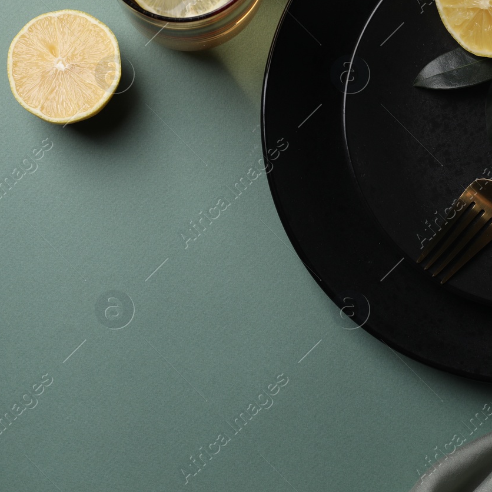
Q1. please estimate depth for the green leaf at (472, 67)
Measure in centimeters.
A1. Its depth is about 45.0 centimeters.

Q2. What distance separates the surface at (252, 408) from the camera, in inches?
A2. Its depth is about 19.7 inches.

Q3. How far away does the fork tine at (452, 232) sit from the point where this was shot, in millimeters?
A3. Roughly 452 millimeters.

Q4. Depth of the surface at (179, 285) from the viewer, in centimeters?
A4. Estimated at 50.6 centimeters.

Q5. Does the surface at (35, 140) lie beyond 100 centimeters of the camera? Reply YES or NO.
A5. NO

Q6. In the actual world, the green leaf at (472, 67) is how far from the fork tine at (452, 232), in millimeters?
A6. ~90 millimeters

